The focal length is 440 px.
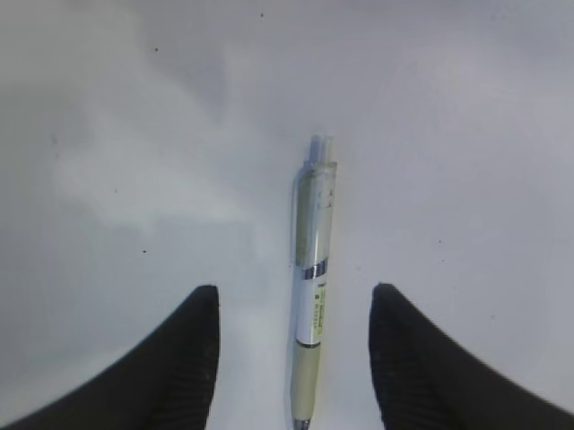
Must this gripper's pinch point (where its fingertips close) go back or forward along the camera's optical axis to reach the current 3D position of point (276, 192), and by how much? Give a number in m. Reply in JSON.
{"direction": "forward", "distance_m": 0.076}

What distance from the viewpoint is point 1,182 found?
19.3cm

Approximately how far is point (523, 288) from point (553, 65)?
0.101m

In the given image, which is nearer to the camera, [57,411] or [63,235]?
[57,411]

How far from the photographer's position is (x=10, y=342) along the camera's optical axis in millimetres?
209

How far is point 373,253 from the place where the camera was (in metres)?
0.204

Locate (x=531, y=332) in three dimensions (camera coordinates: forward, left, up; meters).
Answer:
(0.214, -0.117, -0.064)

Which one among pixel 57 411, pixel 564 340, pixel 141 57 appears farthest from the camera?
pixel 564 340

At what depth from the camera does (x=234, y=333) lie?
0.211 m

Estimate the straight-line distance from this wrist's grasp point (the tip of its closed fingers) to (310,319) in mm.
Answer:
82

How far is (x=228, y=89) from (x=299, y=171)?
0.046 meters

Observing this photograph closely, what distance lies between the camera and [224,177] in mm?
194

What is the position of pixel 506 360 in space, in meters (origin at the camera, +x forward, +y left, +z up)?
(0.217, -0.107, -0.078)

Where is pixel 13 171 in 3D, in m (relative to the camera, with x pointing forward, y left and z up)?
(0.192, 0.118, 0.012)

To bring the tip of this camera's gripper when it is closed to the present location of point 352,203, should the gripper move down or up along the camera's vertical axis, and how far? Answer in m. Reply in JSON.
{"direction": "up", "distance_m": 0.030}

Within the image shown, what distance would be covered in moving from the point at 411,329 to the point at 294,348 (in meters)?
0.124

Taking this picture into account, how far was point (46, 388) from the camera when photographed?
0.705 ft

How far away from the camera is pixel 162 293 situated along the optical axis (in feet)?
0.674

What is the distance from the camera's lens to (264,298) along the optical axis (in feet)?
0.680

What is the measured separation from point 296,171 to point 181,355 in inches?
4.73

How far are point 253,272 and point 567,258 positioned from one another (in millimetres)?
146

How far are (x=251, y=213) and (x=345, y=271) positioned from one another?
5.2 centimetres

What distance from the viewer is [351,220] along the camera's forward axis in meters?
0.200

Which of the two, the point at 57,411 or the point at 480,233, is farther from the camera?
the point at 480,233

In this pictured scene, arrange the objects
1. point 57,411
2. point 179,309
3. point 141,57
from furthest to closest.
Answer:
point 141,57
point 179,309
point 57,411

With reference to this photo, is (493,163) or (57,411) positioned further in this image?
(493,163)

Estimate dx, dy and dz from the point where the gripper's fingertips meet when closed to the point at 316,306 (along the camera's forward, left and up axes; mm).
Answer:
(78, -11, -16)
